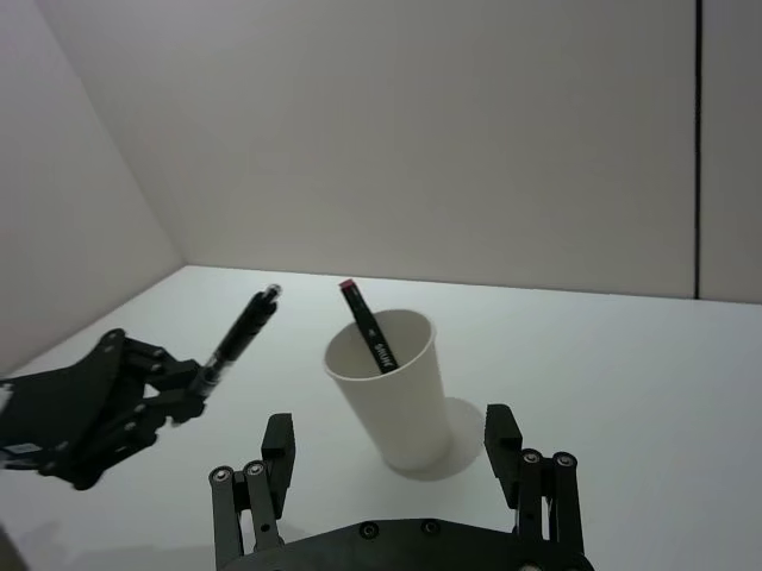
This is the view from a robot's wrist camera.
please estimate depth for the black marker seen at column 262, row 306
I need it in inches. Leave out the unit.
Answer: 7.9
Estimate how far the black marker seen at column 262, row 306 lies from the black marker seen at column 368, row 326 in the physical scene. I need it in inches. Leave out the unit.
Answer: 7.4
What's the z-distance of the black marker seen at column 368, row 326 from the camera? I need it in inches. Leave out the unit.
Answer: 15.1
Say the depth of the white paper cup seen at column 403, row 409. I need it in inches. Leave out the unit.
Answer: 13.4
